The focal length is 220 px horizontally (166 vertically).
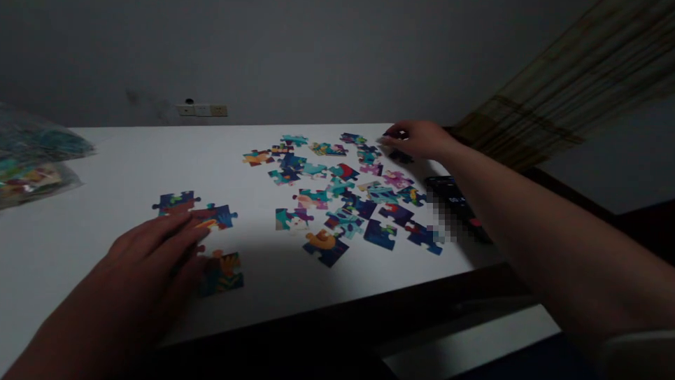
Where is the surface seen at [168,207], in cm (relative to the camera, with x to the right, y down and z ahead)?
(-23.5, 3.3, 27.3)

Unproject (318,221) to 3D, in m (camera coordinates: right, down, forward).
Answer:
(-0.030, 0.058, 0.325)

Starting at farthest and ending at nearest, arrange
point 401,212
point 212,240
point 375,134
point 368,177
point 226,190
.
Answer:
point 375,134 → point 368,177 → point 401,212 → point 226,190 → point 212,240

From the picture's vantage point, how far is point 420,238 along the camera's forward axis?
35.4 cm

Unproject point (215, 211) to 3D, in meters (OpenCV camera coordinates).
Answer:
(-0.173, 0.040, 0.289)

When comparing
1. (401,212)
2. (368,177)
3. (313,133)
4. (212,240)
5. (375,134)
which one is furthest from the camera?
(375,134)

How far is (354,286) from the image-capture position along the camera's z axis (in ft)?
0.908

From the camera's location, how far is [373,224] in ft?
1.138

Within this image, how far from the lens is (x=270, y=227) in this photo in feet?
0.980

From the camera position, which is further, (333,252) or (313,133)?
(313,133)

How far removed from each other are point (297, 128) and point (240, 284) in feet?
1.351

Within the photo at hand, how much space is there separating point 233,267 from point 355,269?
0.145m

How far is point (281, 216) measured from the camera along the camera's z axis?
1.030 feet

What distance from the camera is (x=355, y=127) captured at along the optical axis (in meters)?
0.542

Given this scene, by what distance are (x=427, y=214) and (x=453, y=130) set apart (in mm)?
2029

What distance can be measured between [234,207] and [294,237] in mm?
104

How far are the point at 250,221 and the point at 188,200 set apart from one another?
10.2cm

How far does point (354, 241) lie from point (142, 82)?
4.237 ft

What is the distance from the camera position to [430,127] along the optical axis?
15.83 inches

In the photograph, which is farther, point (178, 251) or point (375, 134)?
point (375, 134)

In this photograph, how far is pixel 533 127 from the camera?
162.2 centimetres

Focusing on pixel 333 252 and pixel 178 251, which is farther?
pixel 333 252

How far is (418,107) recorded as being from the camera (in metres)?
1.846
